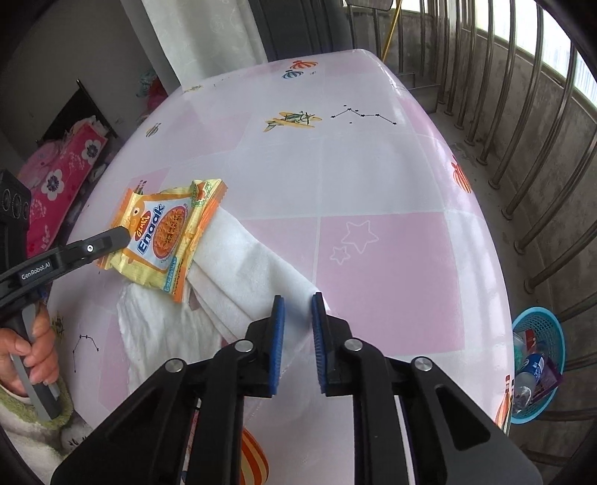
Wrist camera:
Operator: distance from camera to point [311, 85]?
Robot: Approximately 308mm.
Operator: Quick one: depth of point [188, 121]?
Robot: Approximately 337mm.
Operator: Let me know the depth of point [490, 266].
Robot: Approximately 123mm.
